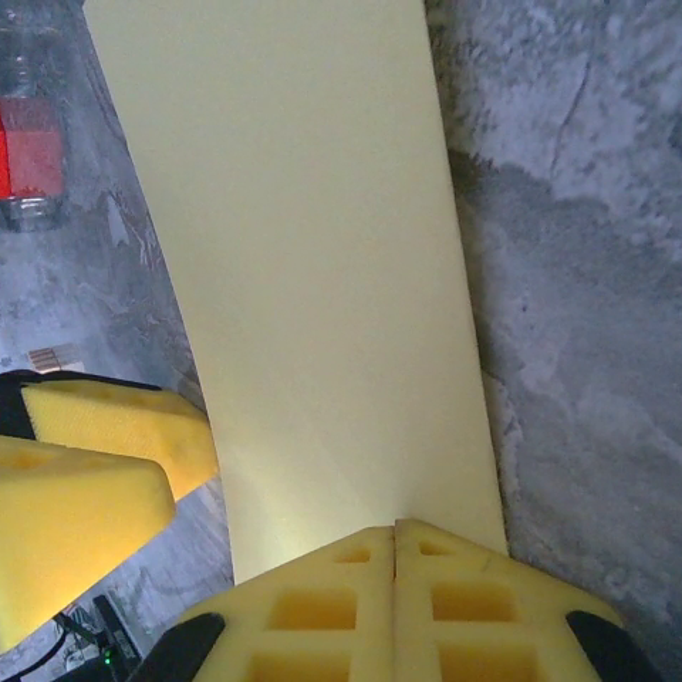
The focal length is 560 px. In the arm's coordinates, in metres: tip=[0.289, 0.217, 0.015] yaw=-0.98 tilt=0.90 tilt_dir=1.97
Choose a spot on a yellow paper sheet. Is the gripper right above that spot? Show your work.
Yellow paper sheet: at (282, 121)
Where the gripper would land: (409, 544)
Offset right in the image ~ -0.028 m
Offset up in the image ~ 0.069 m
Image right, in the arm's axes = (cos(yaw), sin(yaw)) = (cos(-0.98), sin(-0.98)) = (0.557, -0.830)
Image up, in the arm's axes = (-sin(yaw), cos(yaw)) = (0.830, 0.557)
Move = offset right * image right + offset up * image up = -0.028 * (0.557, -0.830) + 0.069 * (0.830, 0.557) = (0.042, 0.062) m
Target = tip + move = (0.289, 0.217) + (0.042, 0.062) = (0.331, 0.279) m
Length of the move = sqrt(0.042**2 + 0.062**2) = 0.075 m
Lined up (within 0.02 m)? 0.075 >= 0.02, so no
